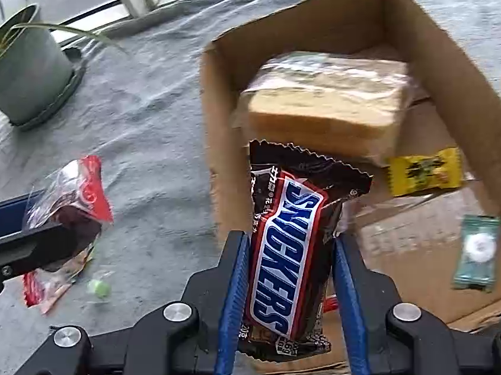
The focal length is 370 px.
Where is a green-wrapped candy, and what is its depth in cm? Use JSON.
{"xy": [476, 253], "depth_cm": 18.9}
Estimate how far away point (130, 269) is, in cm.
25.5
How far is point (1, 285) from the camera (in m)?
0.122
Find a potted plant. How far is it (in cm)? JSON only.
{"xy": [18, 67], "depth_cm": 34.6}
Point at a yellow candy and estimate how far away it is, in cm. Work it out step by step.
Location: (424, 169)
Opposite edges: (422, 155), (429, 194)
Size in pixels = sqrt((429 - 422)^2 + (194 - 155)^2) = 40 px
True size ≈ 2.6 cm
Depth = focal length * true size / size in pixels = 370 * 2.6 / 40 = 24.1 cm
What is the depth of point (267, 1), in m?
0.406
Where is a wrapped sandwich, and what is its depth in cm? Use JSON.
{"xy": [332, 107], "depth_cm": 22.4}
